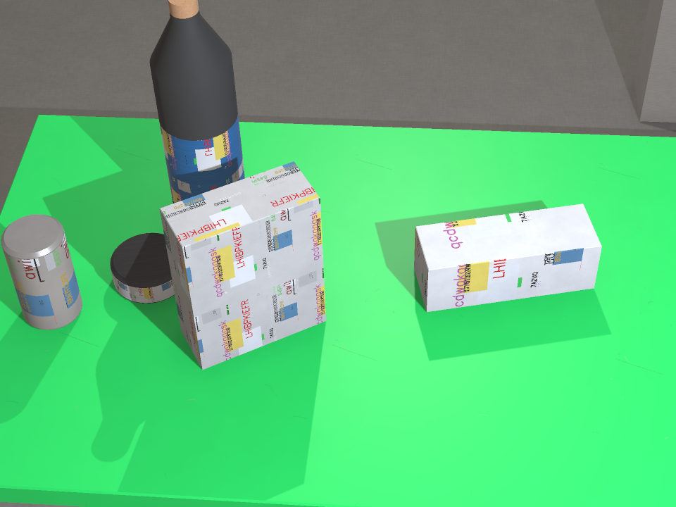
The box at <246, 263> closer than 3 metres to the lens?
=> Yes.
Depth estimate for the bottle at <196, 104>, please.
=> Approx. 1.3 metres.
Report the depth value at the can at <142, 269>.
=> Approx. 1.4 metres.
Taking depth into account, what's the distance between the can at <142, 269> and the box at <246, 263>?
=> Approx. 0.2 metres.
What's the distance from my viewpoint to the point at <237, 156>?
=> Approx. 1.4 metres.
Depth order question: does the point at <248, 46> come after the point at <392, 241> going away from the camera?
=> Yes.
